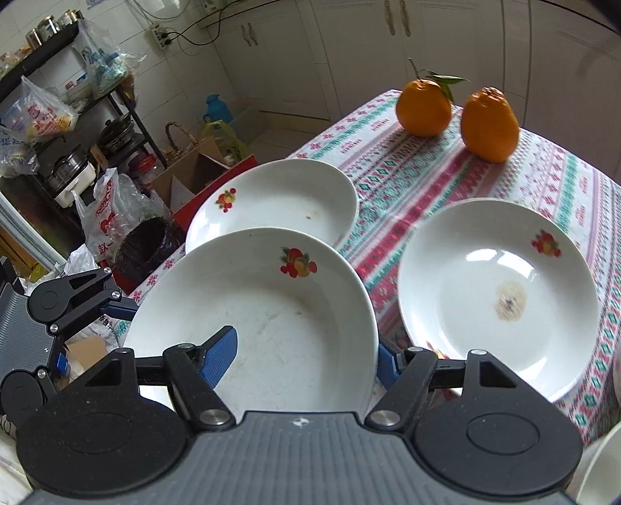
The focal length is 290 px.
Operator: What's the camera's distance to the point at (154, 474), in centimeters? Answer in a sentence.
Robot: The point at (154, 474) lies at roughly 3.7cm from the camera.
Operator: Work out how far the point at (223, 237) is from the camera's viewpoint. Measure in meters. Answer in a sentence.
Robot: Relative to the camera, the point at (223, 237) sits at a depth of 0.185m.
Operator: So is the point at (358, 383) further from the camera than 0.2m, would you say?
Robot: no
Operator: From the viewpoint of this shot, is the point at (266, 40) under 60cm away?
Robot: no
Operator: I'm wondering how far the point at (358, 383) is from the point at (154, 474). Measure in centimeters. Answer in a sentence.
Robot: The real-world distance between the point at (154, 474) and the point at (358, 383) is approximately 10.0cm.
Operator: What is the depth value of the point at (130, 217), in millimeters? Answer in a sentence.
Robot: The distance between the lens and the point at (130, 217) is 1002mm.
